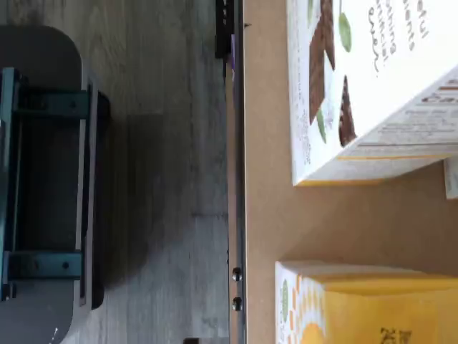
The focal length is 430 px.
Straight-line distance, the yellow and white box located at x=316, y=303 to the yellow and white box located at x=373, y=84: 69 millimeters.
